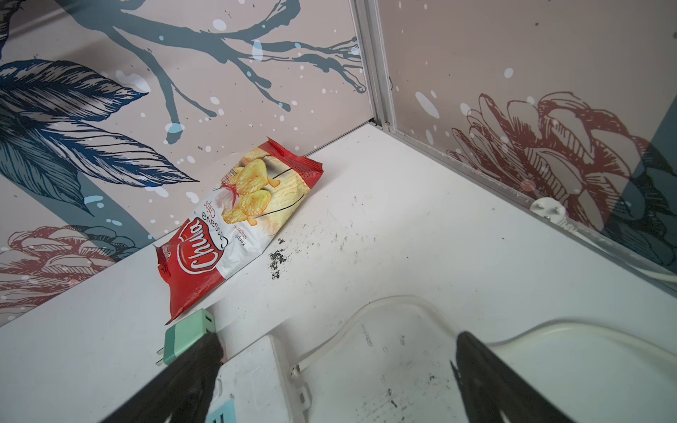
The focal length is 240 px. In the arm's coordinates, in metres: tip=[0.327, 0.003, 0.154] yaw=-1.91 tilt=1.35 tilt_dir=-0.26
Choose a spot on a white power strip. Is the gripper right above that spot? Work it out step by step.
White power strip: at (255, 395)
Going straight down, the gripper lands at: (394, 420)
Gap right in the picture ≈ -0.107 m
Gap up in the picture ≈ 0.016 m
Picture right, in the arm's axes = (cos(yaw), sin(yaw)) = (cos(-1.91), sin(-1.91)) = (-0.333, -0.943)
Picture up, in the arm's axes = (-sin(yaw), cos(yaw)) = (0.943, -0.333)
Move = gap right * picture right + gap up * picture up = -0.107 * (-0.333, -0.943) + 0.016 * (0.943, -0.333) = (0.051, 0.096) m
New position = tip + move = (0.327, 0.003) + (0.051, 0.096) = (0.378, 0.099) m
Length of the move = sqrt(0.051^2 + 0.096^2) = 0.109 m
Lined up (within 0.02 m)? 0.109 >= 0.02, so no
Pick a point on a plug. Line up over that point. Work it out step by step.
Plug: at (182, 335)
Going straight down, the gripper lands at: (394, 420)
Gap right in the picture ≈ -0.217 m
Gap up in the picture ≈ 0.077 m
Picture right, in the arm's axes = (cos(yaw), sin(yaw)) = (cos(-1.91), sin(-1.91)) = (-0.333, -0.943)
Picture up, in the arm's axes = (-sin(yaw), cos(yaw)) = (0.943, -0.333)
Move = gap right * picture right + gap up * picture up = -0.217 * (-0.333, -0.943) + 0.077 * (0.943, -0.333) = (0.145, 0.179) m
New position = tip + move = (0.327, 0.003) + (0.145, 0.179) = (0.472, 0.182) m
Length of the move = sqrt(0.145^2 + 0.179^2) = 0.230 m
Already lined up (within 0.02 m)? 0.230 >= 0.02, so no
